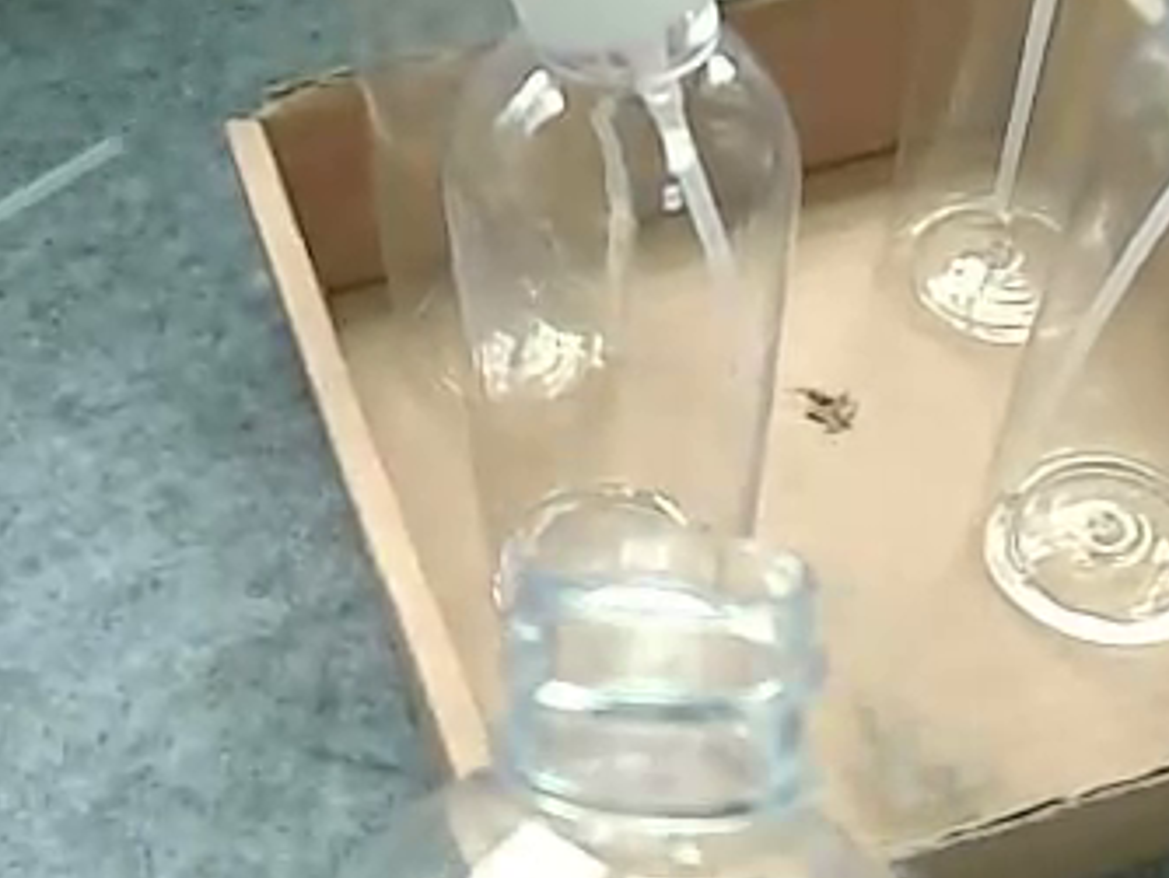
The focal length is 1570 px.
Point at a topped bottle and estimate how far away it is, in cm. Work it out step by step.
Pixel: (624, 155)
Edge pixels: (446, 185), (799, 185)
Size in the image = 799 - 446 = 353 px
Physical size ≈ 4.1 cm
Distance from the camera = focal length × physical size / size in the image = 1570 × 4.1 / 353 = 18.2 cm
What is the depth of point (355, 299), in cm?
29.0
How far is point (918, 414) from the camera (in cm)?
27.3
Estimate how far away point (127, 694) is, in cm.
24.7
